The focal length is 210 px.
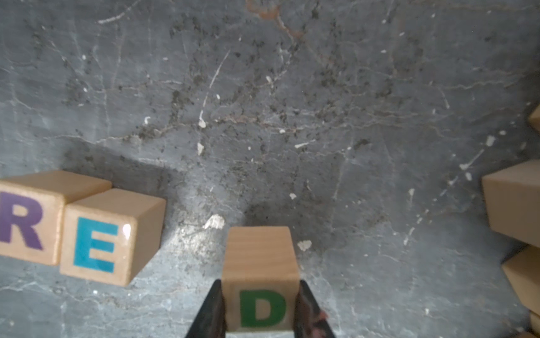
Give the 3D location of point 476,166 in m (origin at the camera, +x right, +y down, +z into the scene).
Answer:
(0.114, -0.001, 0.120)

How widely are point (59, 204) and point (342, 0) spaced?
153 millimetres

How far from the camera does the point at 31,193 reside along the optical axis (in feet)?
0.268

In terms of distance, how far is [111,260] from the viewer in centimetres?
8.8

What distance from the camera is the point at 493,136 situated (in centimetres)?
11.9

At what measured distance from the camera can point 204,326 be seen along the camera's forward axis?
6.2 centimetres

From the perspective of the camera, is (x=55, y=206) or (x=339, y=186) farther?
(x=339, y=186)

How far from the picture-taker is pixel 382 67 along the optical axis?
4.35 inches

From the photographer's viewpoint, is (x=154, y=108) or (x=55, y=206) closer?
(x=55, y=206)

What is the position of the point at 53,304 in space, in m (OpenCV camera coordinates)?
(-0.126, 0.073, 0.118)

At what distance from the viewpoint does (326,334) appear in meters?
0.065

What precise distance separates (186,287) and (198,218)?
0.129ft

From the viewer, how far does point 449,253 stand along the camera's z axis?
12.6cm

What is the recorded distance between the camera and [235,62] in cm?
10.6

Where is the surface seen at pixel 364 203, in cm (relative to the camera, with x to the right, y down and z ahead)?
(5.2, 1.8, 12.0)

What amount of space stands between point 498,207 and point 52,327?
0.848 ft

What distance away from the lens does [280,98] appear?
0.360 ft

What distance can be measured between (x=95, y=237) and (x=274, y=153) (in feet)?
0.285

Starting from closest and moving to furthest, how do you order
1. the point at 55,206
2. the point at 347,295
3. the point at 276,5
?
the point at 55,206 < the point at 276,5 < the point at 347,295

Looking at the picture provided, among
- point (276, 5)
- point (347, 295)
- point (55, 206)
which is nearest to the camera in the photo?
point (55, 206)

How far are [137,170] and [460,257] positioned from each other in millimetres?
189

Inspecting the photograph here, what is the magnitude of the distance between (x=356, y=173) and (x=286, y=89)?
57 millimetres
